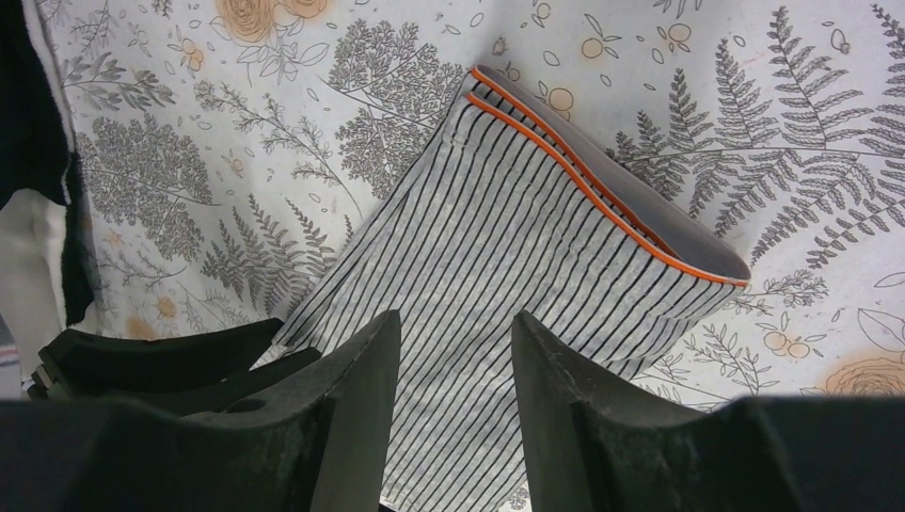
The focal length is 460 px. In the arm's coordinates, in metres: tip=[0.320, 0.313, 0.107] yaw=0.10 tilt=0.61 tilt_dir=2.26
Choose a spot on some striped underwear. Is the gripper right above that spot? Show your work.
Striped underwear: at (517, 226)
Going straight down, the gripper lands at: (521, 237)
Offset right in the picture ~ -0.003 m
Offset up in the picture ~ 0.004 m
Picture right, in the arm's axes = (cos(yaw), sin(yaw)) = (cos(0.10), sin(0.10)) = (0.995, 0.100)
Picture up, in the arm's axes = (-sin(yaw), cos(yaw)) = (-0.100, 0.995)
Move = offset right * picture right + offset up * picture up = -0.003 * (0.995, 0.100) + 0.004 * (-0.100, 0.995) = (-0.003, 0.004) m
Goal = tip + move = (0.320, 0.313) + (-0.003, 0.004) = (0.317, 0.317) m
Distance to move = sqrt((-0.003)**2 + 0.004**2) = 0.005 m
Lined up (within 0.02 m)? 0.005 < 0.02, so yes
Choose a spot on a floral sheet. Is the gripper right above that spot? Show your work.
Floral sheet: at (255, 106)
Going straight down, the gripper lands at: (521, 237)
Offset right in the picture ~ -0.164 m
Offset up in the picture ~ 0.059 m
Picture right, in the arm's axes = (cos(yaw), sin(yaw)) = (cos(0.10), sin(0.10)) = (0.995, 0.100)
Picture up, in the arm's axes = (-sin(yaw), cos(yaw)) = (-0.100, 0.995)
Move = offset right * picture right + offset up * picture up = -0.164 * (0.995, 0.100) + 0.059 * (-0.100, 0.995) = (-0.169, 0.042) m
Goal = tip + move = (0.320, 0.313) + (-0.169, 0.042) = (0.151, 0.355) m
Distance to move = sqrt((-0.169)**2 + 0.042**2) = 0.174 m
Lined up (within 0.02 m)? 0.174 >= 0.02, so no
